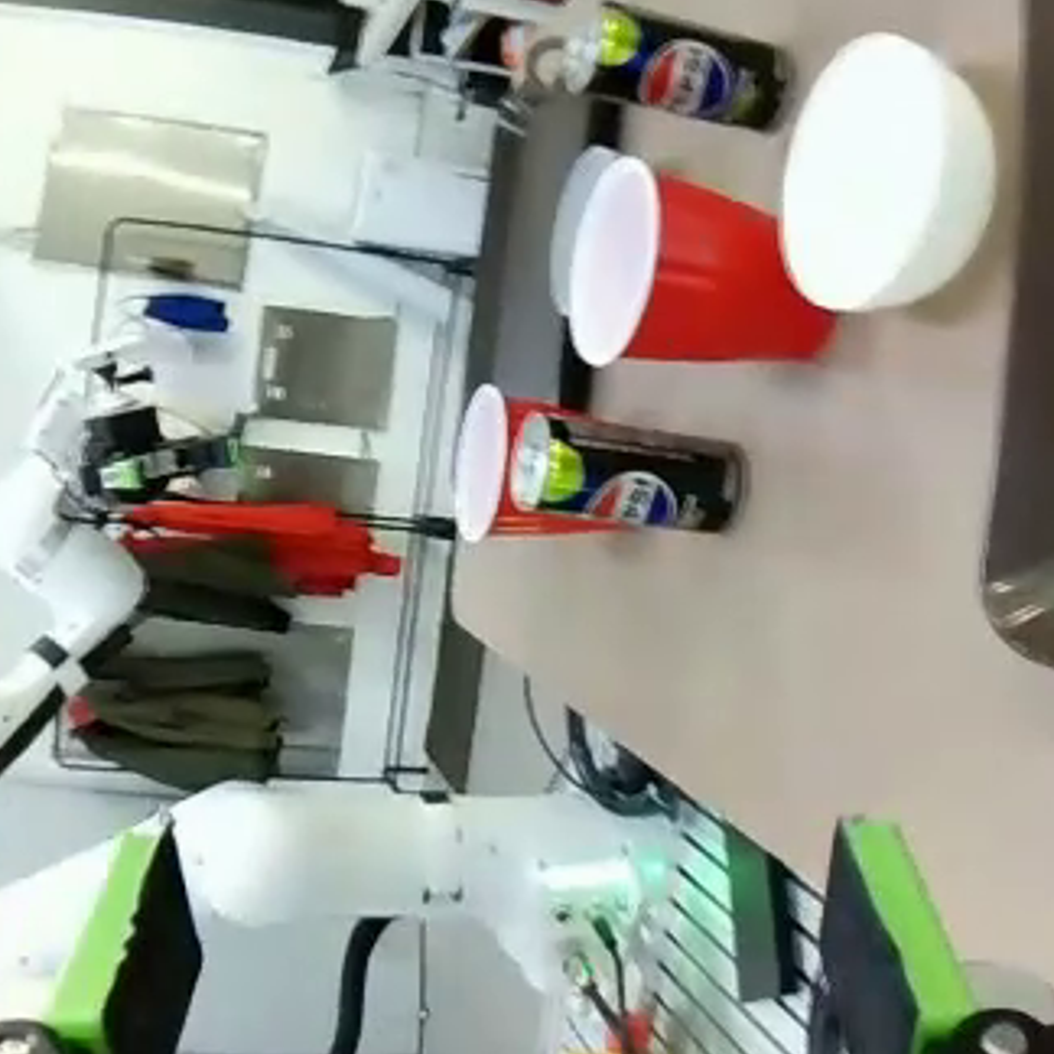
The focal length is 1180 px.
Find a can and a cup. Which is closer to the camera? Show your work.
Can: pixel (590, 470), depth ≈ 58.7 cm
Cup: pixel (678, 278), depth ≈ 50.2 cm
Depths: 50.2 < 58.7
Answer: cup
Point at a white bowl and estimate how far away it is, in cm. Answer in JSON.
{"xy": [896, 170], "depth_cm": 43.5}
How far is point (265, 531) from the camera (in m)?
4.161
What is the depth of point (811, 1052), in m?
0.697
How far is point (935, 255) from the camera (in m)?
0.421
